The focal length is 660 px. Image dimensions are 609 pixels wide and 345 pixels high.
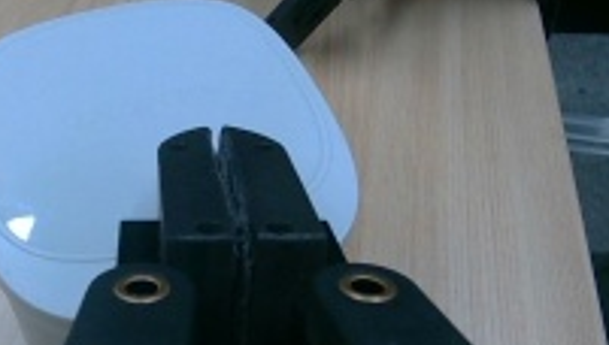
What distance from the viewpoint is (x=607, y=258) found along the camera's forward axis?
1.216ft

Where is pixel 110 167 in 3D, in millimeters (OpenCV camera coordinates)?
(-36, -1, 119)

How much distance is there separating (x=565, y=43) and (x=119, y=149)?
1.441 metres

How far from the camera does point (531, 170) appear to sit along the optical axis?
30.2 cm

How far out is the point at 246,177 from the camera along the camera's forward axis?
0.099 m

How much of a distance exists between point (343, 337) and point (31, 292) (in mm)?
54

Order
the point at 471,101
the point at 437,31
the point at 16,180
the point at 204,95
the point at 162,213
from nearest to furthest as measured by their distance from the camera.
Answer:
1. the point at 162,213
2. the point at 16,180
3. the point at 204,95
4. the point at 471,101
5. the point at 437,31

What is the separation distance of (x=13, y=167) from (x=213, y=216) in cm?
4.8

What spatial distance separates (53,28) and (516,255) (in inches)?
7.63

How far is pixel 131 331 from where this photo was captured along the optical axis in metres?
0.067

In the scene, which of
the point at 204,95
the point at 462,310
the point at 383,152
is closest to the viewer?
the point at 204,95

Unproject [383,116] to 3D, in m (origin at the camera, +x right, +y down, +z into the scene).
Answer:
(0.034, -0.026, 0.318)

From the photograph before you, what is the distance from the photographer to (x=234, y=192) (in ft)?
0.323

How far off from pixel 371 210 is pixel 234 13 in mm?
136

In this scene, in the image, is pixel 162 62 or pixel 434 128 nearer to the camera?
pixel 162 62

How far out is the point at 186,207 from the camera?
0.090m

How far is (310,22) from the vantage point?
326mm

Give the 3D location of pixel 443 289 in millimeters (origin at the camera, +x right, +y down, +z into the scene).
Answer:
(49, 43, 254)

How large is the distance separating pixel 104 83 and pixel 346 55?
225 mm

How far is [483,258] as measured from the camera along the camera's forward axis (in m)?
0.266

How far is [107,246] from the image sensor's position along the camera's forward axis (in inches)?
4.18

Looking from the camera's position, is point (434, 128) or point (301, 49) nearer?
point (434, 128)

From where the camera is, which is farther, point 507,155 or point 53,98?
point 507,155
